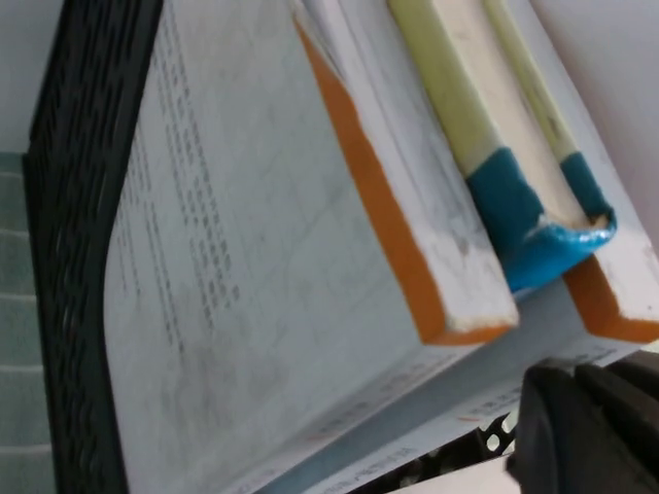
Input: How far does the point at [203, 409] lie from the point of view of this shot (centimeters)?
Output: 15 centimeters
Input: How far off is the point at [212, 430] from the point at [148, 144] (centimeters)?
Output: 9 centimeters
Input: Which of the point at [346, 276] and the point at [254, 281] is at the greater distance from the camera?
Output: The point at [254, 281]
